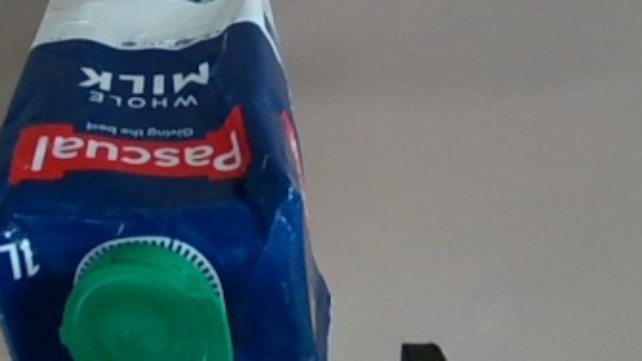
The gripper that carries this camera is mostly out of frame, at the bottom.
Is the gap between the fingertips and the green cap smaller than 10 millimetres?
no

